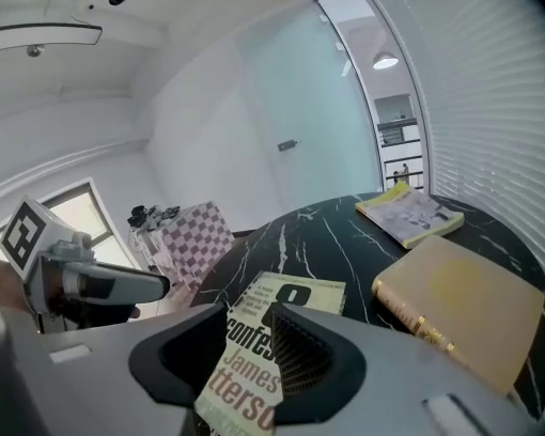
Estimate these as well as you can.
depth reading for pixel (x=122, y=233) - 187 centimetres.
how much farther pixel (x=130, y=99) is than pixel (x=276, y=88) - 51 centimetres.
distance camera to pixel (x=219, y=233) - 154 centimetres.
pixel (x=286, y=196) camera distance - 181 centimetres.
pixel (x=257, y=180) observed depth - 184 centimetres.
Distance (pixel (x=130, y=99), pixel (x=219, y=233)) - 301 centimetres.
